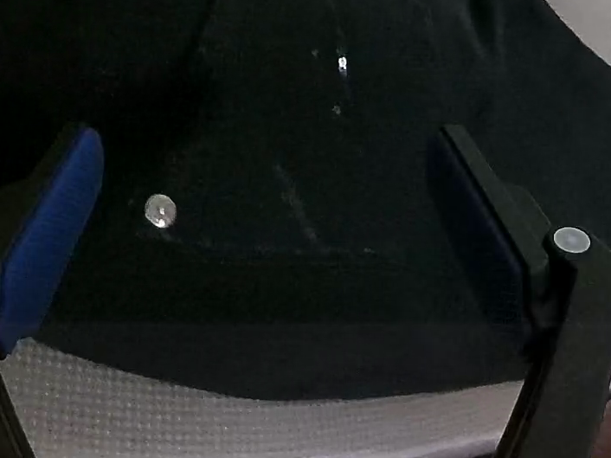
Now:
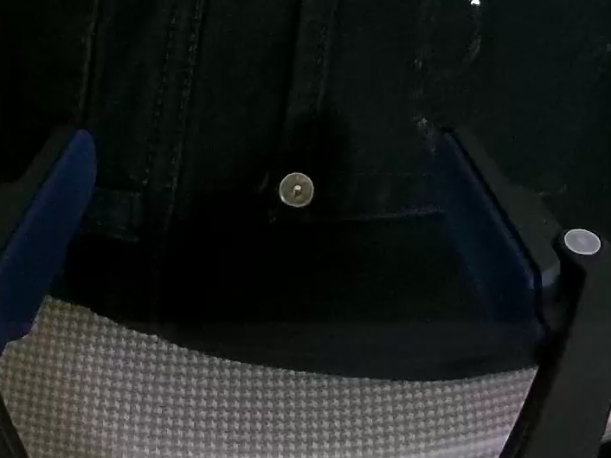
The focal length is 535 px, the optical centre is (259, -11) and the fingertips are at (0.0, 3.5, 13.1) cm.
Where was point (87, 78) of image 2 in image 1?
out of view
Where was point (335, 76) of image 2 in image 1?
[217, 112]
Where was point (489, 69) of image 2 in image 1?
[352, 136]
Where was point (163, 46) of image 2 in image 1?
[67, 50]
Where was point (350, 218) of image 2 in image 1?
[207, 244]
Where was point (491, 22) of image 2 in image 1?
[359, 96]
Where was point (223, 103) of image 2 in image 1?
[112, 116]
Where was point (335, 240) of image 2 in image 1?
[190, 261]
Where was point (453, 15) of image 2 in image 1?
[327, 80]
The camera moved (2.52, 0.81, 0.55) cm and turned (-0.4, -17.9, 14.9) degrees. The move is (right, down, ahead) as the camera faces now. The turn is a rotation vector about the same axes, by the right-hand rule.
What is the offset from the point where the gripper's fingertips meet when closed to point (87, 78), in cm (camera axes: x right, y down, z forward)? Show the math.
Match in image 1: out of view, so can't triangulate
Depth ≈ 13.9 cm
Right of the camera ≈ -4.7 cm
Down from the camera ≈ 2.4 cm
Offset = (right, down, depth) - fingertips = (-4.7, 2.4, 13.9) - (0.0, 3.5, 13.1) = (-4.7, -1.1, 0.8) cm
Would closing now pinch that exact spot? maybe
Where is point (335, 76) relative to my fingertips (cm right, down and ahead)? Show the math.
Match in image 1: (217, 112)
Lens distortion: small
Without the rotation = (217, 112) rotated by (0.4, 17.9, -14.9) degrees = (419, 97)
Parallax in x = 419 - 335 = 84 px
Pixels from centre = 419 - 259 = 160 px
Depth = (focal length * move right - pixels from centre * move ahead) / parallax = (535 * 2.52 - 160 * 0.55) / 84 = (1348.2 - 88) / 84 = 1260.2 / 84 = 15.0 cm
Right of the camera = (x - centre x) * depth / focal length = (335 - 259) * 15.0 / 535 = 2.1 cm
Down from the camera = (y - centre y) * depth / focal length = (76 - (-11)) * 15.0 / 535 = 2.4 cm
Offset = (right, down, depth) - fingertips = (2.1, 2.4, 15.0) - (0.0, 3.5, 13.1) = (2.1, -1.1, 1.9) cm
Would closing now pinch that exact spot? no
